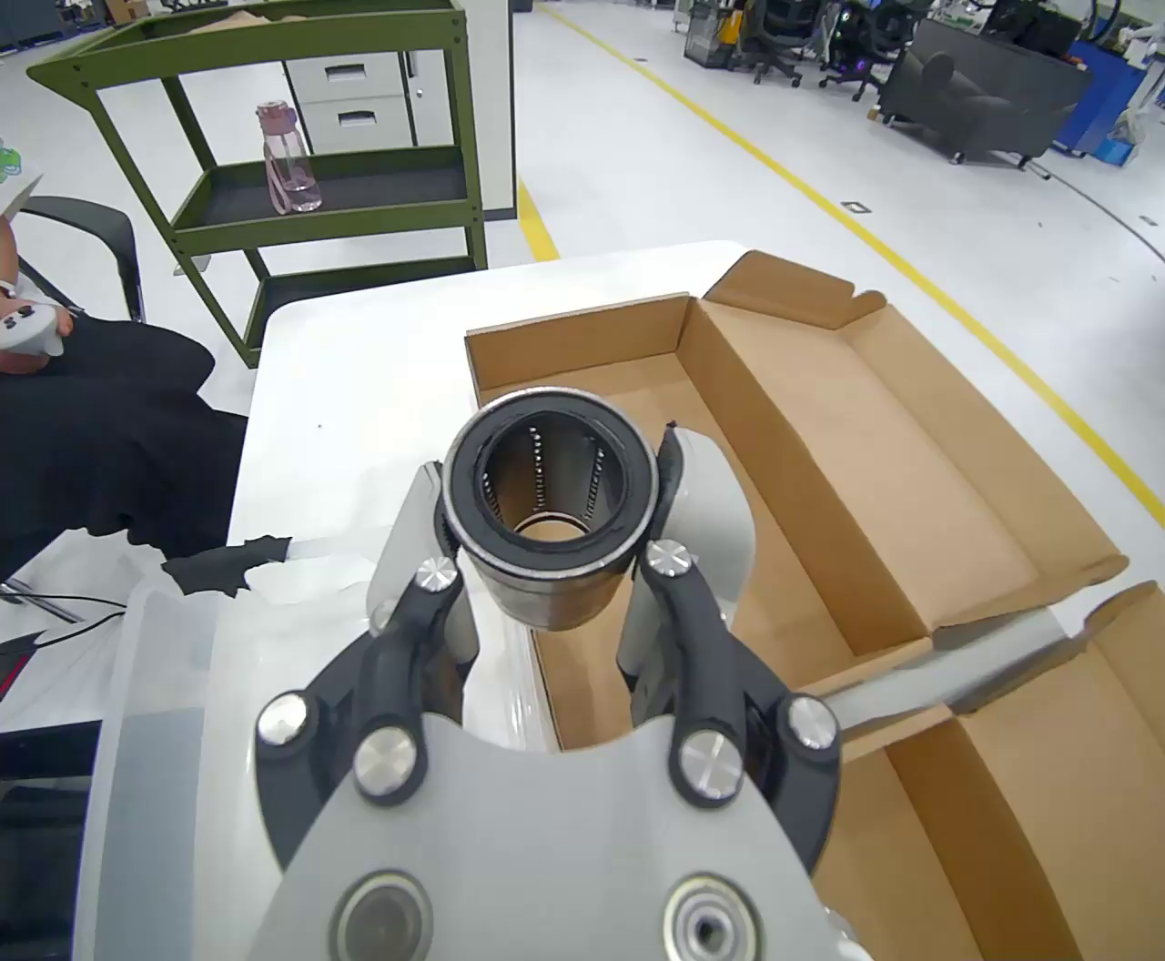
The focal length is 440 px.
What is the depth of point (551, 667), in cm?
27.8
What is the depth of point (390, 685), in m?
0.07
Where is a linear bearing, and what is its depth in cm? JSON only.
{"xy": [544, 556], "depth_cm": 10.0}
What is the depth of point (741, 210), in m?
1.79
